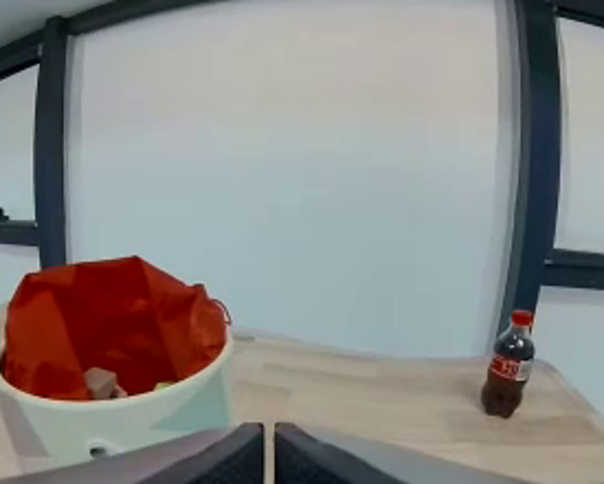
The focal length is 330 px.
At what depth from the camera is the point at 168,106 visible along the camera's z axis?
1.059 metres

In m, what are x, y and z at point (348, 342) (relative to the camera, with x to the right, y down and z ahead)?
(0.153, 0.324, 1.051)

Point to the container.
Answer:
[126,394]

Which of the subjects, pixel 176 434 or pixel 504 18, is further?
pixel 504 18

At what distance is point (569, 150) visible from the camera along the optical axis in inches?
33.40

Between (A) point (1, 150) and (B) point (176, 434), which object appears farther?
(A) point (1, 150)

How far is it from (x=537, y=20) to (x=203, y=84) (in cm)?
104.9

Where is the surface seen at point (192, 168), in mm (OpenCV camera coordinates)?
(-366, -251, 1068)

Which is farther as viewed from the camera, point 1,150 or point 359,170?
point 1,150

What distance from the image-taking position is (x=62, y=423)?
5.16 inches

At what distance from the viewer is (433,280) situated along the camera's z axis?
0.987m

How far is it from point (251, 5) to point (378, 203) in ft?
2.538

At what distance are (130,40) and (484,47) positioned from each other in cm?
121.0

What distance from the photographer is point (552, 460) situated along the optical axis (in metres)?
0.326

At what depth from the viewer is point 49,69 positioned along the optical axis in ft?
3.352

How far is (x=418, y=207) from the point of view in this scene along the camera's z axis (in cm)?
97.1

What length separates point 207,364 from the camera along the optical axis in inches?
8.36
